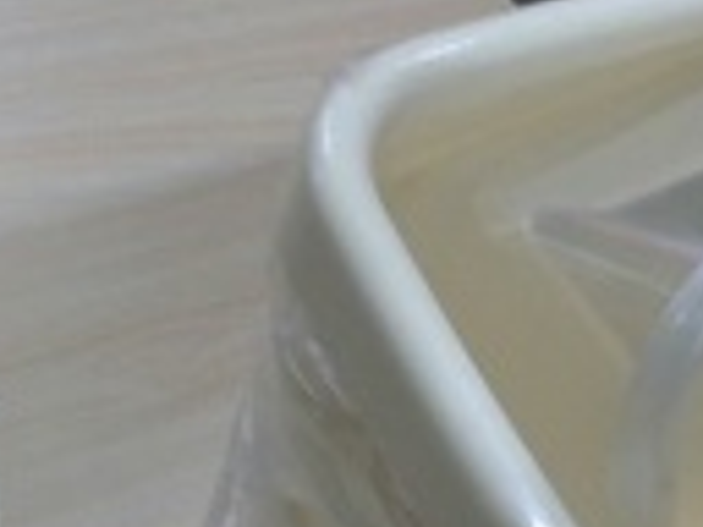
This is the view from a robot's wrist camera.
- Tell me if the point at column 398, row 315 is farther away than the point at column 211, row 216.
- no
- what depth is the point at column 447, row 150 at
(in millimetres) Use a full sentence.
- The point at column 447, row 150 has a depth from the camera of 184 mm.
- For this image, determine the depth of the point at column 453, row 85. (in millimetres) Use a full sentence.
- The depth of the point at column 453, row 85 is 173 mm.
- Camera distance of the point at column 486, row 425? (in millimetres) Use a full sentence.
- The point at column 486, row 425 sits 133 mm from the camera.
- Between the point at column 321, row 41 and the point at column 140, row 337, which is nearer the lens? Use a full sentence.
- Of the point at column 321, row 41 and the point at column 140, row 337, the one nearer the lens is the point at column 140, row 337.
